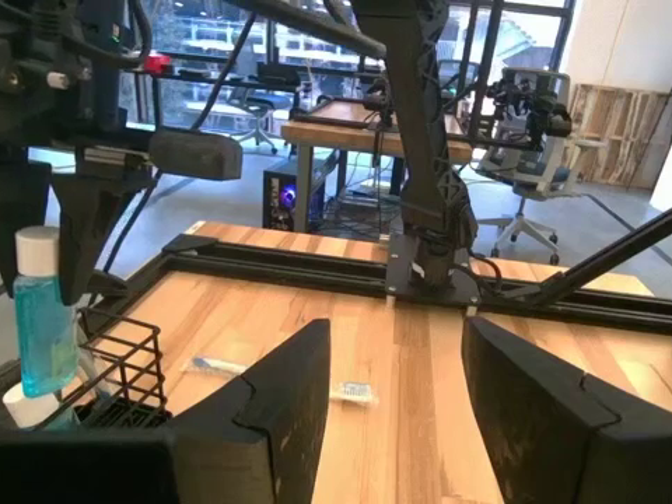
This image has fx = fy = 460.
(1) How far ahead along the tool axis is the bottle from the TCP, in centimeters? Round it. Reply in plain English.
Solution: I'd say 11 cm.
(2) side-to-side offset of the bottle from fingertips
Answer in centimeters. Round it. Reply in plain English.
Solution: I'd say 17 cm left.
